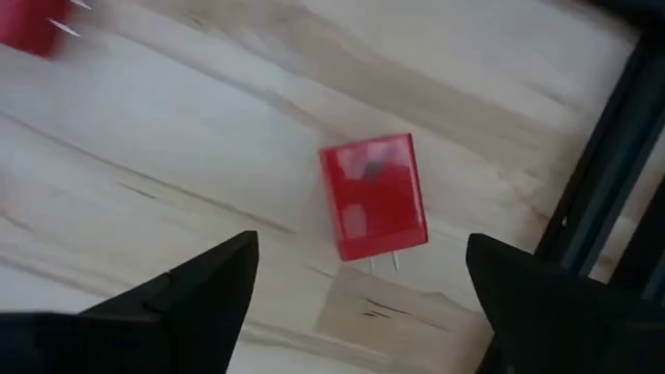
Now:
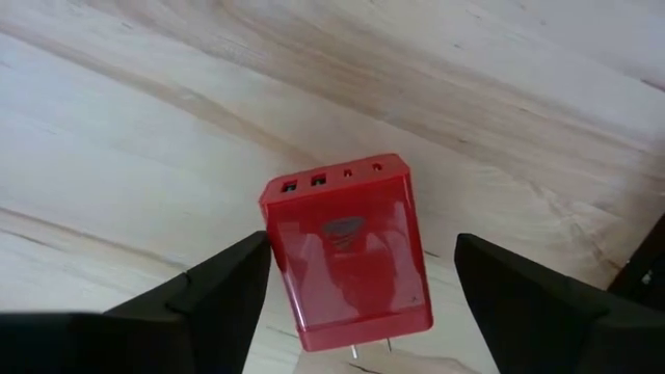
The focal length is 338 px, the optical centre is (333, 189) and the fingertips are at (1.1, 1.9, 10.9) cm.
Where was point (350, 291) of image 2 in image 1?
[376, 212]
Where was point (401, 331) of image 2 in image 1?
[407, 245]
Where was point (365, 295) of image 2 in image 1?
[385, 216]
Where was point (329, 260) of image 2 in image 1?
[364, 189]
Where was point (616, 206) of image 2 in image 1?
[539, 173]
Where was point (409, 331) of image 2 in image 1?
[412, 245]
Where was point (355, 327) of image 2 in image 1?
[376, 241]
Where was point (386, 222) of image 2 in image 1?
[398, 159]
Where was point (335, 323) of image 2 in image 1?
[363, 237]
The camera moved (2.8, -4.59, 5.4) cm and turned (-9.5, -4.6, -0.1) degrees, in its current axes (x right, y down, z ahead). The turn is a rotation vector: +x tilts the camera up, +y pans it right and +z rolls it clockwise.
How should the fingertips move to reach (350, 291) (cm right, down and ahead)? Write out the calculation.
Match in image 1: (376, 212)
Lens distortion: small
Corrected for the turn = (376, 212) rotated by (9.5, 4.6, 0.1) degrees = (404, 156)
Parallax in y = 156 - 291 = -135 px
Pixels from centre = 156 - 189 = -33 px
Depth = (focal length · move down - pixels from centre · move ahead) / parallax = (338 · (-4.59) - (-33) · 5.4) / (-135) = (-1551.42 - (-178.2)) / (-135) = -1373.22 / (-135) = 10.2 cm
Right of the camera = (x - centre x) · depth / focal length = (350 - 333) · 10.2 / 338 = 0.5 cm
Down from the camera = (y - centre y) · depth / focal length = (291 - 189) · 10.2 / 338 = 3.1 cm
Offset = (right, down, depth) - fingertips = (0.5, 3.1, 10.2) - (1.1, 1.9, 10.9) = (-0.6, 1.2, -0.7) cm
Between the fingers? yes
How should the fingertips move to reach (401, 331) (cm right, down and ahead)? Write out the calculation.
Match in image 1: (407, 245)
Lens distortion: small
Corrected for the turn = (407, 245) rotated by (9.5, 4.6, 0.1) degrees = (435, 189)
Parallax in y = 189 - 331 = -142 px
Pixels from centre = 189 - 189 = 0 px
Depth = (focal length · move down - pixels from centre · move ahead) / parallax = (338 · (-4.59) - 0 · 5.4) / (-142) = (-1551.42 - 0) / (-142) = -1551.42 / (-142) = 10.9 cm
Right of the camera = (x - centre x) · depth / focal length = (401 - 333) · 10.9 / 338 = 2.2 cm
Down from the camera = (y - centre y) · depth / focal length = (331 - 189) · 10.9 / 338 = 4.6 cm
Offset = (right, down, depth) - fingertips = (2.2, 4.6, 10.9) - (1.1, 1.9, 10.9) = (1.1, 2.7, 0.0) cm
Between the fingers? no
